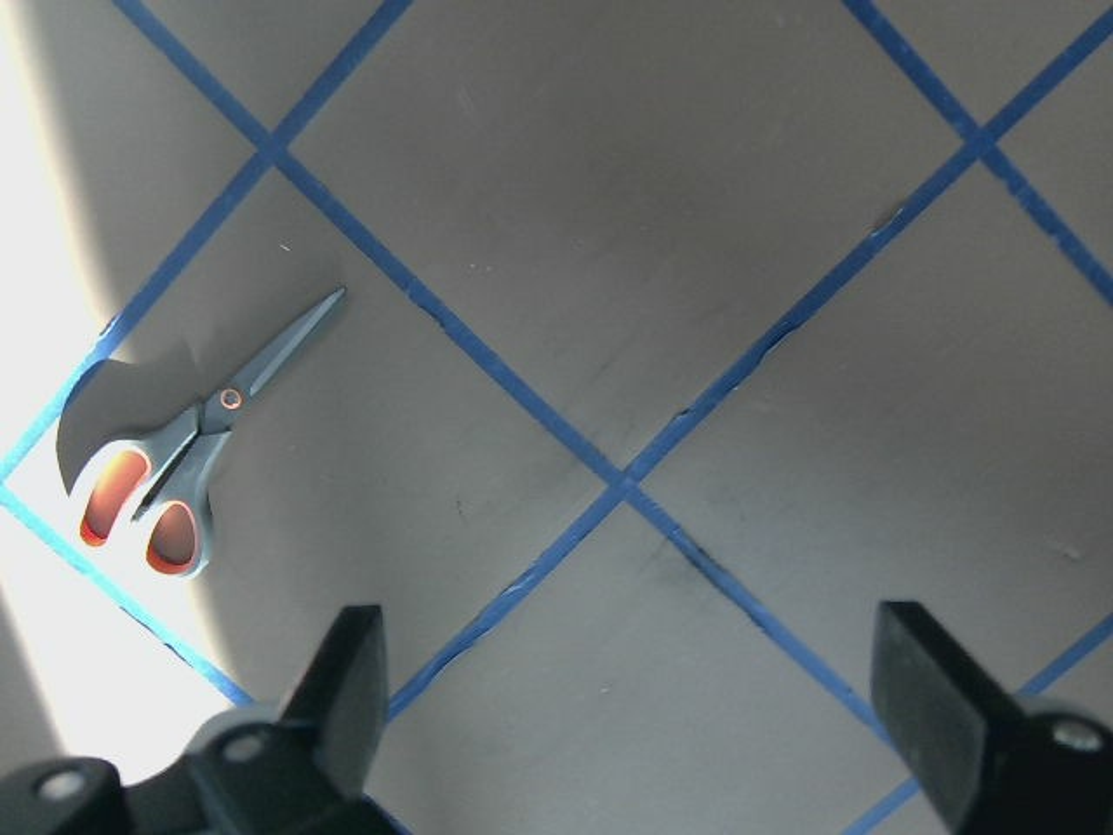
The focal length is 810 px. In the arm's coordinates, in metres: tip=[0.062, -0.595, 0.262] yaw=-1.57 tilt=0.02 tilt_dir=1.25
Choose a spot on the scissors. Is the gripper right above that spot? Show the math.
Scissors: pixel (148, 479)
Going straight down, the gripper lands at: (615, 390)
Gap right in the image ≈ -0.239 m
Gap up in the image ≈ -0.041 m
Image right, in the arm's axes = (cos(yaw), sin(yaw)) = (cos(-1.57), sin(-1.57)) = (0.001, -1.000)
Image up, in the arm's axes = (-sin(yaw), cos(yaw)) = (1.000, 0.001)
Move = gap right × image right + gap up × image up = -0.239 × (0.001, -1.000) + (-0.041) × (1.000, 0.001) = (-0.041, 0.239) m
Target = tip + move = (0.062, -0.595) + (-0.041, 0.239) = (0.021, -0.356) m
Distance to move = √((-0.041)² + 0.239²) = 0.242 m
Lined up (within 0.02 m)? 0.242 ≥ 0.02, so no
